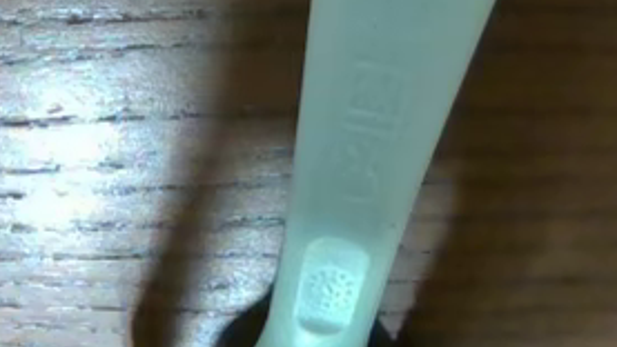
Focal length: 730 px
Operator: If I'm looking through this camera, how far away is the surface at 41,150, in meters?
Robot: 0.082 meters.
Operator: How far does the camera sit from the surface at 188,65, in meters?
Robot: 0.075 meters.
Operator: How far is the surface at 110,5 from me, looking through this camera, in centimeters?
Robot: 7.3 centimeters.
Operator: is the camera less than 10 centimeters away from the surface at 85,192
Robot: Yes.
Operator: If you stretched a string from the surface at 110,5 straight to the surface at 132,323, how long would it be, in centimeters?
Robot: 4.3 centimeters.
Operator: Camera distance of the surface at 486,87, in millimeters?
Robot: 75 millimeters.
